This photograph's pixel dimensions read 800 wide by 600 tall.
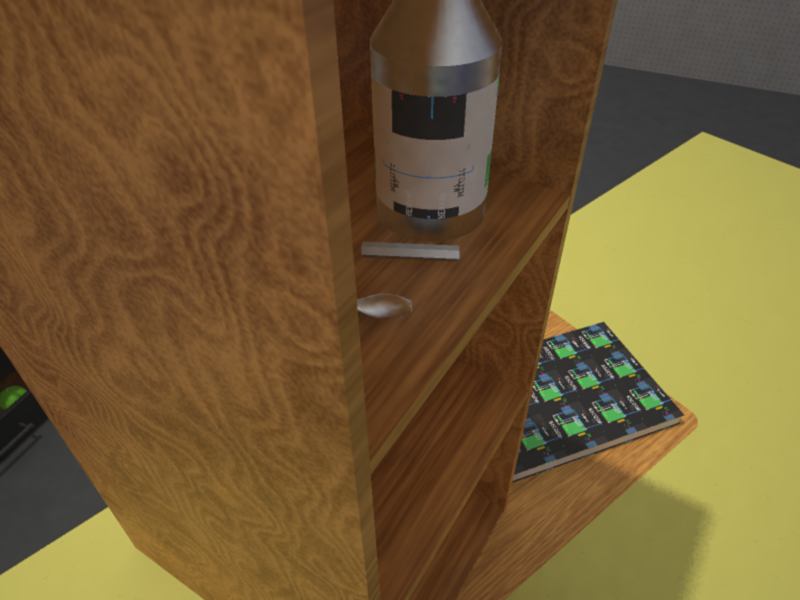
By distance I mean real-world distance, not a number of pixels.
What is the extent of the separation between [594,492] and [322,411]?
1.705 feet

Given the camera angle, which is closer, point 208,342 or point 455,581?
point 208,342

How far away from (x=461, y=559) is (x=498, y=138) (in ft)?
1.33

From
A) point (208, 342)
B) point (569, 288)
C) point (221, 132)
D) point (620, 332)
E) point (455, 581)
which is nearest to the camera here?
point (221, 132)

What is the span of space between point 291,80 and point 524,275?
1.040 feet

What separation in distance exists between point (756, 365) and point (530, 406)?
307 millimetres

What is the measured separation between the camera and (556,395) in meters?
0.72

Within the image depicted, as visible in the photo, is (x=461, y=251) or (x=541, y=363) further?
(x=541, y=363)

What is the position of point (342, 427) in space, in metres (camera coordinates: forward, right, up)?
(0.207, -0.019, -0.043)

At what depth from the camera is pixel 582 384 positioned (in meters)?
0.73

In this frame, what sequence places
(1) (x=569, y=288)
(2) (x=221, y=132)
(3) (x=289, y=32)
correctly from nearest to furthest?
(3) (x=289, y=32) < (2) (x=221, y=132) < (1) (x=569, y=288)

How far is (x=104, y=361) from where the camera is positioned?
30.4 centimetres

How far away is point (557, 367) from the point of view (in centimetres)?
74.7

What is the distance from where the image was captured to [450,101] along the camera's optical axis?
0.915 feet

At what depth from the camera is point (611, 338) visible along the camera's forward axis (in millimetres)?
782

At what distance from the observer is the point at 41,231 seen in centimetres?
24.8

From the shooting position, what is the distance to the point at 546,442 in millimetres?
669

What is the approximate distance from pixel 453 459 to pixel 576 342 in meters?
0.38

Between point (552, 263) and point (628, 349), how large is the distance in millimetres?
442

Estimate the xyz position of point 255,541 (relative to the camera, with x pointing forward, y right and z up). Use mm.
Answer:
(351, -83, -139)

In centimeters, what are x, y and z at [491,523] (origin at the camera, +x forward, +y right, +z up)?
(61.0, 9.1, -22.2)

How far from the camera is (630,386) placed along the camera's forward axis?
0.72 metres

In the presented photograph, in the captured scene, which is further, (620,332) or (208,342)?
(620,332)
